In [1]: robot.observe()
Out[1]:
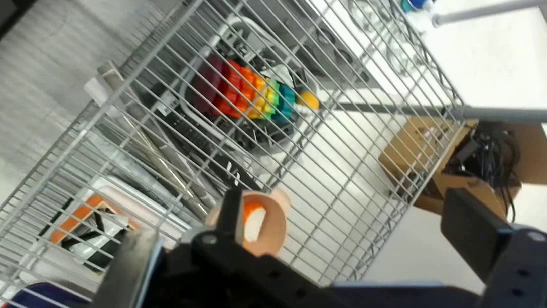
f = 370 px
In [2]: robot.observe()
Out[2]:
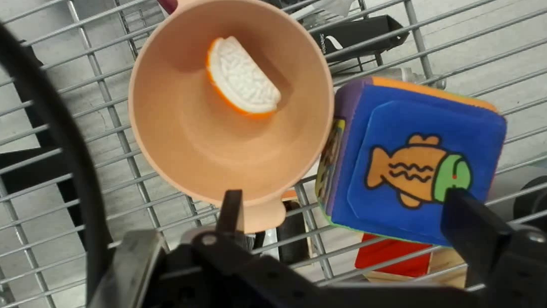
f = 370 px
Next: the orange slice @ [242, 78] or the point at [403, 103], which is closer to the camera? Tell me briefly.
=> The point at [403, 103], it seems.
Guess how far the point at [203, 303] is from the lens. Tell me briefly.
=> 0.113 m.
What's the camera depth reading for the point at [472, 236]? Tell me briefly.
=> Its depth is about 0.136 m.
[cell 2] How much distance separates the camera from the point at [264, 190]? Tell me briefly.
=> It's roughly 0.225 m from the lens.
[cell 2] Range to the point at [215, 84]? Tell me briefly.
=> Maybe 0.233 m.
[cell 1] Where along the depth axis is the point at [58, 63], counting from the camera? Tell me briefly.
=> The camera is 1.030 m from the point at [58, 63].
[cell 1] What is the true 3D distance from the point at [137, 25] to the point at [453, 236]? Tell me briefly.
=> They're about 1.145 m apart.
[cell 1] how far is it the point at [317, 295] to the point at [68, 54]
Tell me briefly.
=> Best guess: 1.160 m.
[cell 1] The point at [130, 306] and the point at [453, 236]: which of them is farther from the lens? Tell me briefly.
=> The point at [453, 236] lies farther out.
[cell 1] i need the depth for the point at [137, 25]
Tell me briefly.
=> The point at [137, 25] sits about 1.106 m away.
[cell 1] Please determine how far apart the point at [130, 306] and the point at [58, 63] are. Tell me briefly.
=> About 1.136 m.
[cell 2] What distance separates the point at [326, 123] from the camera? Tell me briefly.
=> 0.217 m, roughly.
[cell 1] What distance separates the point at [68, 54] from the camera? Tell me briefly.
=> It's about 1.038 m away.
